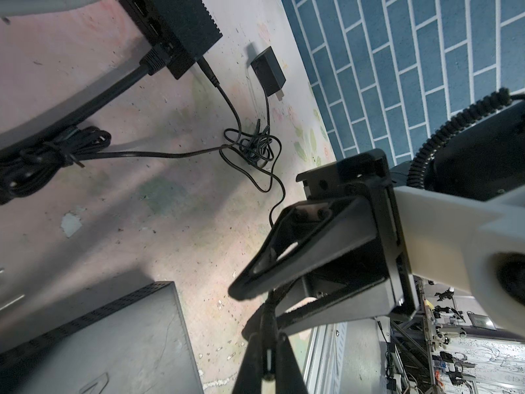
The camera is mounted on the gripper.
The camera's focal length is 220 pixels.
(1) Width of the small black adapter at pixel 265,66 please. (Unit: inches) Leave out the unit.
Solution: 1.4
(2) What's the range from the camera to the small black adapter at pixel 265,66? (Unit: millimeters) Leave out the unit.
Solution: 312
